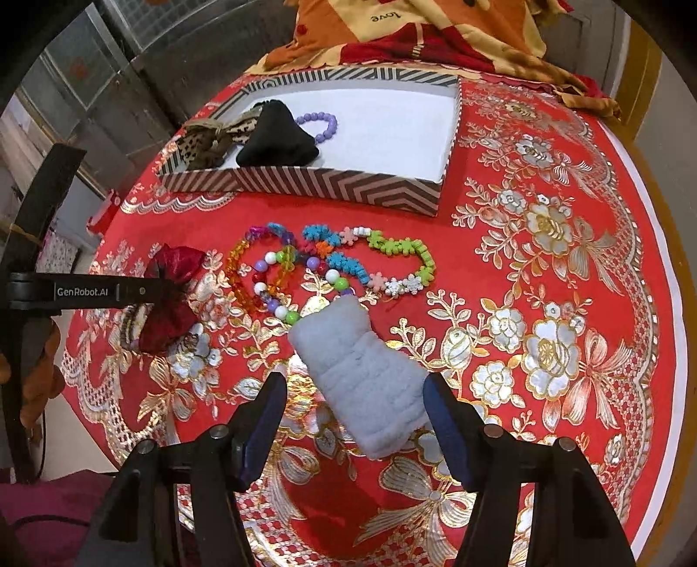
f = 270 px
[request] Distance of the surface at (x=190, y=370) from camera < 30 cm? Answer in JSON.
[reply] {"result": true}
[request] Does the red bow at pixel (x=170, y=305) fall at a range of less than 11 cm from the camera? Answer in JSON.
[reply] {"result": false}
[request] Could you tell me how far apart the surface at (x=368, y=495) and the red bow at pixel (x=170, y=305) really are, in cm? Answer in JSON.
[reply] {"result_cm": 20.9}
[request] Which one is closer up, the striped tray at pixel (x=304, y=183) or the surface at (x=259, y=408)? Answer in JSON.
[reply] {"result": "surface at (x=259, y=408)"}
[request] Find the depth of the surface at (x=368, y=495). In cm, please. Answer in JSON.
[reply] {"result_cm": 13.2}
